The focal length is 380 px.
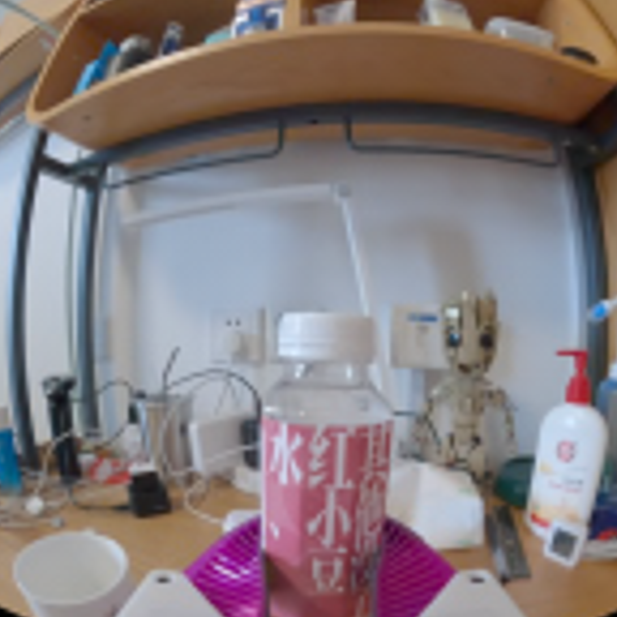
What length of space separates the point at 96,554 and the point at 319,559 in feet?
0.56

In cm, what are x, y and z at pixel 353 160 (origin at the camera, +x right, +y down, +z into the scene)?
(6.7, -23.1, 54.7)

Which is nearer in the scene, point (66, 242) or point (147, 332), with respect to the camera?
point (147, 332)

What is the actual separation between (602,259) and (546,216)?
0.11m

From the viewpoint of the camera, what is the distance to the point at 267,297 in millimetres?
552

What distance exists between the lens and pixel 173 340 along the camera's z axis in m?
0.57

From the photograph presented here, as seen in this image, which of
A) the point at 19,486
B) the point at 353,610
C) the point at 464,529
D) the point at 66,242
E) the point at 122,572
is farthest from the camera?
the point at 66,242

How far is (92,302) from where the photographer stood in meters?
0.58

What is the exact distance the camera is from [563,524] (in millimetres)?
236

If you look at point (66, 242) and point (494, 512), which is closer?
point (494, 512)

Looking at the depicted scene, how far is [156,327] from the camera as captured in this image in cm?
58.0

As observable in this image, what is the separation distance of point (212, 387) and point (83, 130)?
447 millimetres

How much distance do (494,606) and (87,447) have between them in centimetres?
62.8

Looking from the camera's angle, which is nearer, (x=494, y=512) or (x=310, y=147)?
(x=494, y=512)

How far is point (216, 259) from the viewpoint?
0.57m

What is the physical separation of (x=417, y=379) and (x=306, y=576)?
0.43 m

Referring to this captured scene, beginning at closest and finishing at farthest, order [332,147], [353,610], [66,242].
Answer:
[353,610] → [332,147] → [66,242]

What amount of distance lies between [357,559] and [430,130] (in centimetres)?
53.1

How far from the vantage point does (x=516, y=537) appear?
282mm

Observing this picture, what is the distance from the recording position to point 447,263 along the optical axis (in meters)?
0.52

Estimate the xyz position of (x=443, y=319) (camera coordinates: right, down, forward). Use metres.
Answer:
(0.146, 0.008, 0.389)

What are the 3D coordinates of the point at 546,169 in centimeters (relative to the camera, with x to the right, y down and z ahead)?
(38.9, -25.1, 50.1)

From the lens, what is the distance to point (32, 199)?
42.6 centimetres
